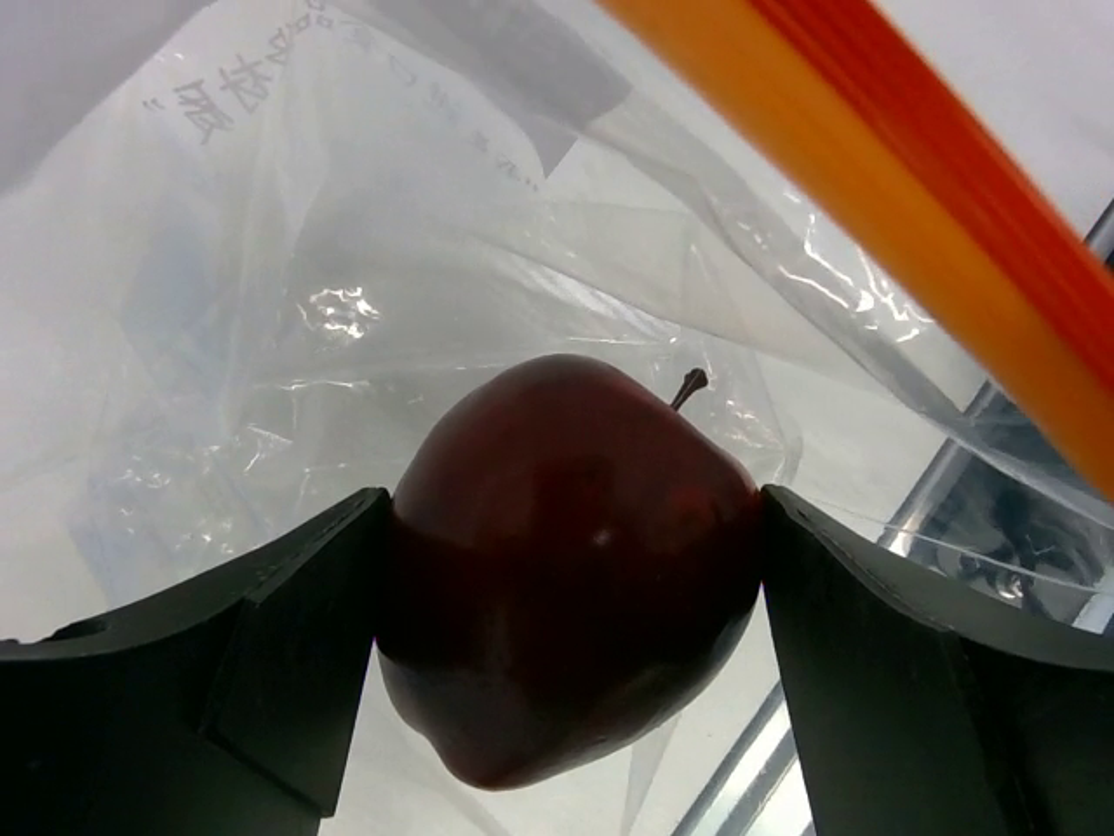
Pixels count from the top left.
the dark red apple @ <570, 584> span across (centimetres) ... 7.8
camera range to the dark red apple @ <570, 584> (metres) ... 0.109
